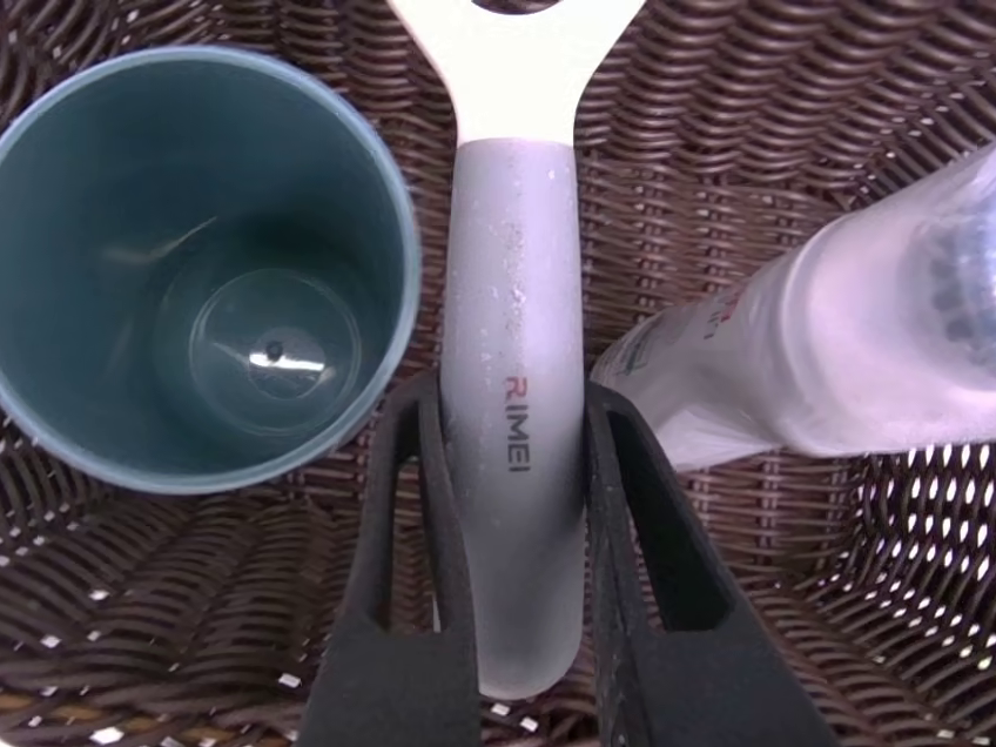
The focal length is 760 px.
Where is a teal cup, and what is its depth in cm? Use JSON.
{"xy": [187, 262], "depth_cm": 19.9}
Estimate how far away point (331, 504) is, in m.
0.23
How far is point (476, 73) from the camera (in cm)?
14.1
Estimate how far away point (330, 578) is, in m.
0.19
